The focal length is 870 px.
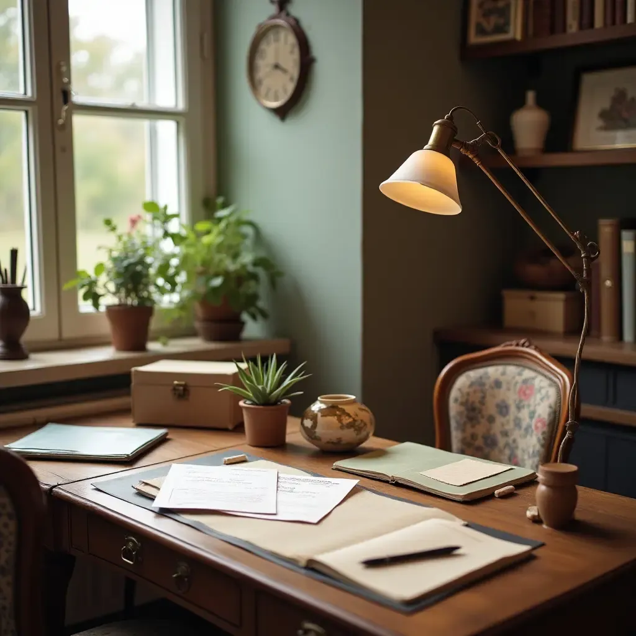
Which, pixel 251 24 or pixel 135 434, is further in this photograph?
pixel 251 24

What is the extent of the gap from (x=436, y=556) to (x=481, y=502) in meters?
0.34

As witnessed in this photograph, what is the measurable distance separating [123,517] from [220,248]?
147 centimetres

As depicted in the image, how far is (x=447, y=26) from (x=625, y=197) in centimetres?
85

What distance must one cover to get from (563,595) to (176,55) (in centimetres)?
243

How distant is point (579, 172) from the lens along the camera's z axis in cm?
314

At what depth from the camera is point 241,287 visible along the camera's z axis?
9.73 ft

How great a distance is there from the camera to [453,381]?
7.84 feet

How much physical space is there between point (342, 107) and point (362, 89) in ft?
0.32

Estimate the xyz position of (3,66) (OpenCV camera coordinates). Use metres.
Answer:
(-0.99, -0.79, 2.73)

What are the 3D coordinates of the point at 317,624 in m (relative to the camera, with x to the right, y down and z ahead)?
(0.00, 0.46, 1.30)

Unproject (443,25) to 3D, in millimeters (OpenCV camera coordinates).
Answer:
(423, -988, 2951)

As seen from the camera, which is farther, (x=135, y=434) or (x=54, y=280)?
(x=54, y=280)

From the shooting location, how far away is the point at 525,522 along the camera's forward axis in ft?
5.27

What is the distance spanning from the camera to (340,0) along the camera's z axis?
274cm

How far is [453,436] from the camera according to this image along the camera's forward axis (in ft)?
7.77

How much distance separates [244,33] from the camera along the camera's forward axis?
3.08 metres

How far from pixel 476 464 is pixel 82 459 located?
2.98 feet

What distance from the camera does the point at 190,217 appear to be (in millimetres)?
3197

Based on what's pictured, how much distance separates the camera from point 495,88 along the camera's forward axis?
10.3ft
